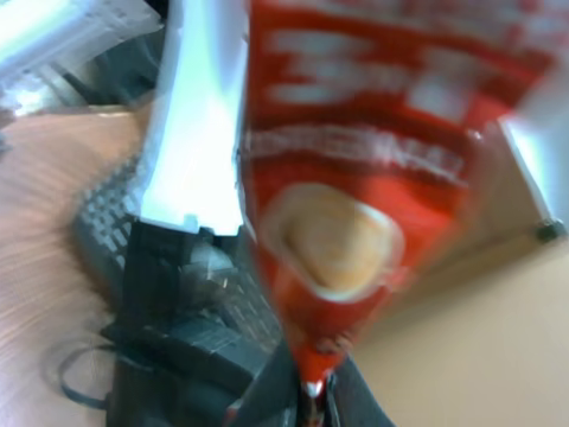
Estimate the depth separation of the point at <81, 192> relative to the point at <37, 248>. No need to be exact. Write numbers in words.
Twelve centimetres
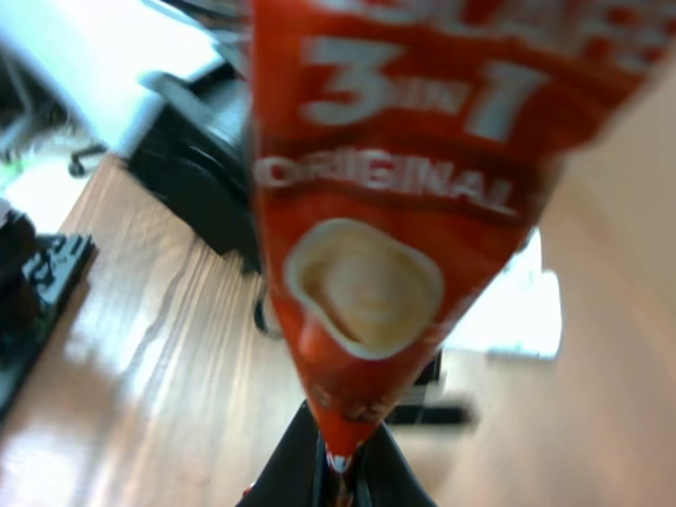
Estimate the depth separation of the point at <621, 265> relative to the point at <169, 69>. No need to be exact. Write numbers in words.
Forty-five centimetres
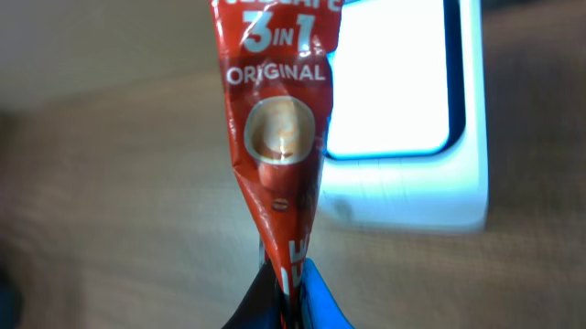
Estimate the depth separation of the point at <127, 90> relative to the point at <294, 284>. No need to be exact. Write numbers in words.
Thirty-five centimetres
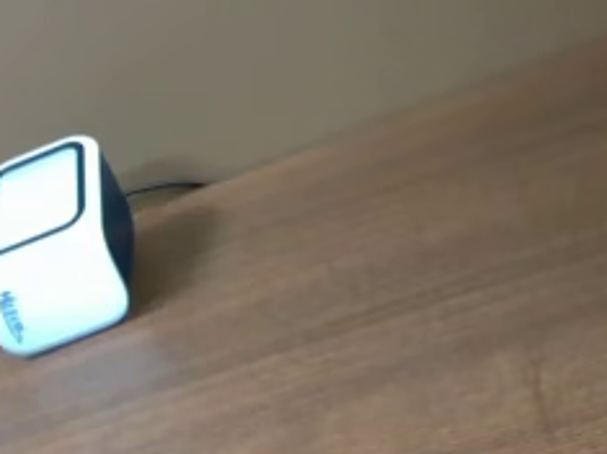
Estimate the depth separation of the point at <151, 9> relative to the point at <386, 429>. No need to be exact. Write numbers in words.
Twenty-two centimetres
